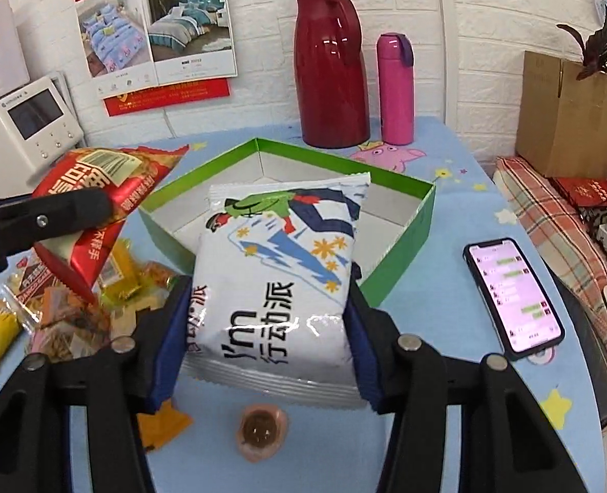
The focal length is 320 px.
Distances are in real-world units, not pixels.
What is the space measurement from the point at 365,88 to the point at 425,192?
30.0 cm

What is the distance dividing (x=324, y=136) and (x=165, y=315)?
51.4cm

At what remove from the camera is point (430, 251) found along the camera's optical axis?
0.328m

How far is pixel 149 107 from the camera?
2.103 feet

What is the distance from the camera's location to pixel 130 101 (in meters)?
0.630

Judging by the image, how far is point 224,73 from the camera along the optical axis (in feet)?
1.885

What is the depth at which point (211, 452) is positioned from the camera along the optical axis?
7.58 inches

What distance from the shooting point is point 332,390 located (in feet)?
0.310

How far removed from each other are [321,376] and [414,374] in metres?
0.032

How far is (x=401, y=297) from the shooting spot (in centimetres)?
29.0

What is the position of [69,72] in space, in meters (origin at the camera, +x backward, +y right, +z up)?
(-0.574, -0.622, 0.453)

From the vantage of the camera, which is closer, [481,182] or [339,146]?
[481,182]

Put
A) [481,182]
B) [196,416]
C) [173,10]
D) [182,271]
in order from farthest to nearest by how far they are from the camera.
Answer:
[173,10], [481,182], [182,271], [196,416]

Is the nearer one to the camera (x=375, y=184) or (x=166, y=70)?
(x=375, y=184)

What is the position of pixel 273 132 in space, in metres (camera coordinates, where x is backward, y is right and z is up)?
(-0.638, -0.061, 0.242)

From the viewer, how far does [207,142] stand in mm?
646

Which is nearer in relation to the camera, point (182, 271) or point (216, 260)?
point (216, 260)

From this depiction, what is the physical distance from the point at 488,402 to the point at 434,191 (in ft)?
0.882

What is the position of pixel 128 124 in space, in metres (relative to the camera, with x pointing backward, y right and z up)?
(-0.684, -0.452, 0.310)

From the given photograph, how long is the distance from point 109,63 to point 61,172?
67.3 cm

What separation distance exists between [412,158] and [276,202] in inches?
16.91

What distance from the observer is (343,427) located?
0.205m

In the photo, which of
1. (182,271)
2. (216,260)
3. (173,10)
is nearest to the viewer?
(216,260)
